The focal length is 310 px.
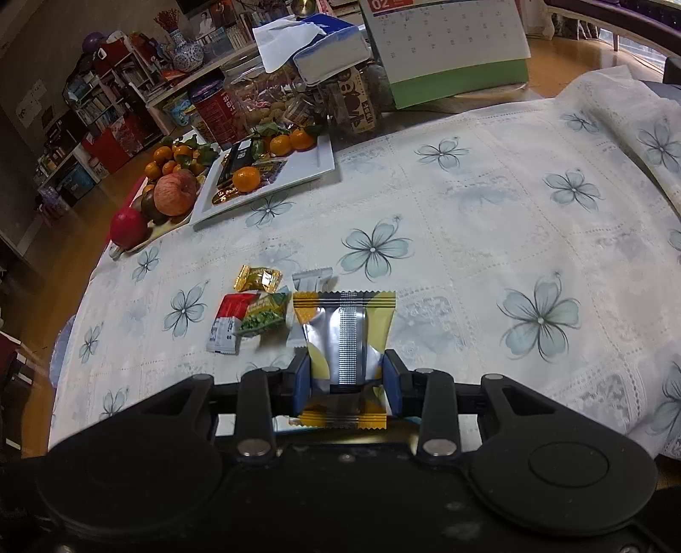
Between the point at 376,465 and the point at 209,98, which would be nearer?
the point at 376,465

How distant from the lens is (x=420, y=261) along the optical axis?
0.307m

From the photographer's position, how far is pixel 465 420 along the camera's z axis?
188 mm

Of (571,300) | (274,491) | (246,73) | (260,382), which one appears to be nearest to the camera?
(274,491)

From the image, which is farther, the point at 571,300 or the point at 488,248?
the point at 488,248

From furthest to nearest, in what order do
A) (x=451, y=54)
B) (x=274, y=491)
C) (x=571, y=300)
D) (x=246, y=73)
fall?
(x=246, y=73), (x=451, y=54), (x=571, y=300), (x=274, y=491)

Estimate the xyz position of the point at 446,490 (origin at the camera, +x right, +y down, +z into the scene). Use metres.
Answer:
(0.017, 0.037, 0.044)

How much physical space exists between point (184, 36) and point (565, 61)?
8.861 feet

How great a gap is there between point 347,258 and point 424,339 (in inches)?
4.99

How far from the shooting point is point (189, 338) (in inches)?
13.42

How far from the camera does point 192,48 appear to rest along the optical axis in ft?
5.843

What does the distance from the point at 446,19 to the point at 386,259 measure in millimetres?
387

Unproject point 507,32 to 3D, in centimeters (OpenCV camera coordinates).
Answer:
(25.7, -39.9, 34.7)

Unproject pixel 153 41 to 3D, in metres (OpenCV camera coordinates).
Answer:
(-1.674, -2.031, 1.736)

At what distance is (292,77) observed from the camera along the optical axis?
57.5 cm

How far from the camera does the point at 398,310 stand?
28.5cm

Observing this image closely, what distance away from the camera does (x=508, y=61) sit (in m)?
0.384

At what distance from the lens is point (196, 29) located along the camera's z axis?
5.740 feet

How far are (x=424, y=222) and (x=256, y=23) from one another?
263.3cm

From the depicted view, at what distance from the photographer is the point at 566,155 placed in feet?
1.078

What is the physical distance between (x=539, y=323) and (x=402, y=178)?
24.9 cm

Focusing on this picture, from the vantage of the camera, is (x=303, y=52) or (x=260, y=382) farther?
(x=303, y=52)

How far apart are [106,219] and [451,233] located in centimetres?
217.9
